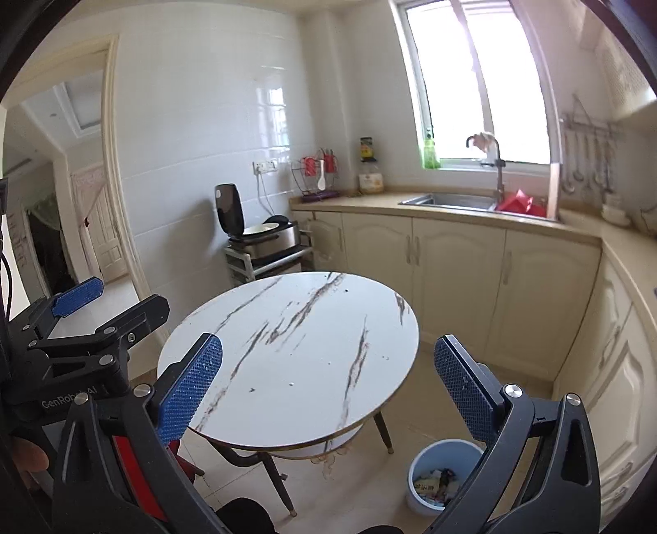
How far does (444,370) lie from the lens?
102mm

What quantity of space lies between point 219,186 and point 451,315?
46.38 inches

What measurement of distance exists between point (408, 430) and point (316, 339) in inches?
28.70

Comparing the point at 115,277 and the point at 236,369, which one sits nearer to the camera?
the point at 236,369

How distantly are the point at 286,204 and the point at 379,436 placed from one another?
1.31m

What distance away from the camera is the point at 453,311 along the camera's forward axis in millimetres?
980

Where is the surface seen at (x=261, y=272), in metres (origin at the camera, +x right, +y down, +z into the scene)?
(-0.288, 0.040, 1.131)

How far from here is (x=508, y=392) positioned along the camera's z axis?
0.07 m

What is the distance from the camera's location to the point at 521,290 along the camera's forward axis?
729mm

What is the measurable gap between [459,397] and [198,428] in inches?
13.14

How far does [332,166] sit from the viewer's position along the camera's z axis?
1.49m

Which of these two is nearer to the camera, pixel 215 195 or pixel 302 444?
pixel 302 444

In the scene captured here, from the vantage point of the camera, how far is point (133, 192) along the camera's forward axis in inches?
35.07

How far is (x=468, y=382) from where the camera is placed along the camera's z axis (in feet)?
0.27

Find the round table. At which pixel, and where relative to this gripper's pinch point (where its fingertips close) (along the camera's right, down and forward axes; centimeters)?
(296,329), offset (-5.4, 8.7, 33.7)

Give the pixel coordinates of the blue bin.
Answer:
(412, 496)

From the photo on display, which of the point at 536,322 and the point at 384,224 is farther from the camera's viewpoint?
the point at 384,224

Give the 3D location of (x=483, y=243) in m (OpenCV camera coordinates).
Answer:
(0.584, -0.075, 0.796)

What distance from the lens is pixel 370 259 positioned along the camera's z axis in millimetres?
1212
